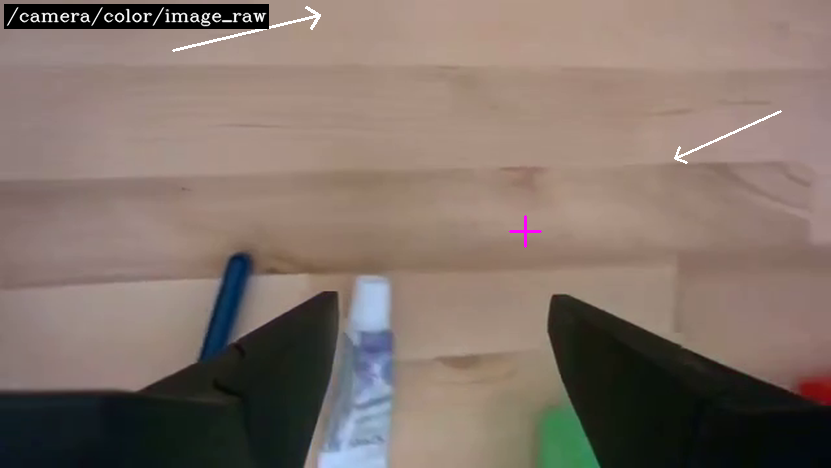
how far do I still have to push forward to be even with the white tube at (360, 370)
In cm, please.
5.3
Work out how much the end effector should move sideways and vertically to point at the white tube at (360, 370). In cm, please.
left: 3.3 / down: 6.1
